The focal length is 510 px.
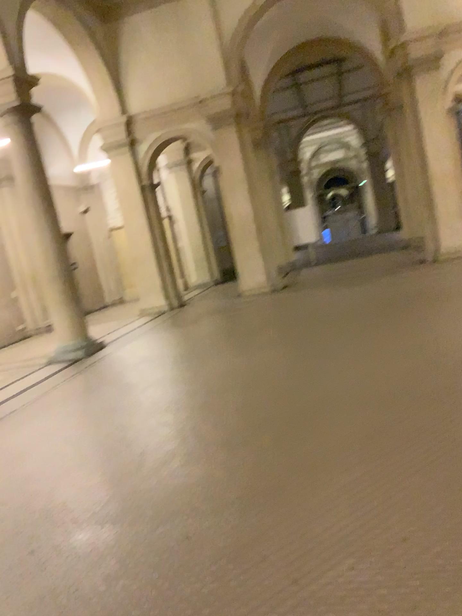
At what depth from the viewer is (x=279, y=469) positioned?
10.4 ft

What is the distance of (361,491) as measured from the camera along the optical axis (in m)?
2.74

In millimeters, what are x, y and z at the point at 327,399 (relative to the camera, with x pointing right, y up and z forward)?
(801, -807, 4211)

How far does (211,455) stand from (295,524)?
115 centimetres

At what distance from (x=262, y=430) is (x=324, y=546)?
154cm

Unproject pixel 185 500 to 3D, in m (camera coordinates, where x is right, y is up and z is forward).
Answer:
(-0.26, -1.18, 3.03)

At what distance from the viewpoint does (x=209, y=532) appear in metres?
2.64

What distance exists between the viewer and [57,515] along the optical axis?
3195 millimetres

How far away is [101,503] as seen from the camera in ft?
10.6

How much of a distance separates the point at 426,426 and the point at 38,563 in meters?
2.45

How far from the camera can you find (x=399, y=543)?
2.24 metres

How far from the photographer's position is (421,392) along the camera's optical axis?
394 centimetres

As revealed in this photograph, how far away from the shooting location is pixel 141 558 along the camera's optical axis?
2535 millimetres

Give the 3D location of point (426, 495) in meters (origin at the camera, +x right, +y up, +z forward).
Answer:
(0.99, -0.98, 2.58)

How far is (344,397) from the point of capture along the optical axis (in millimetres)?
4188
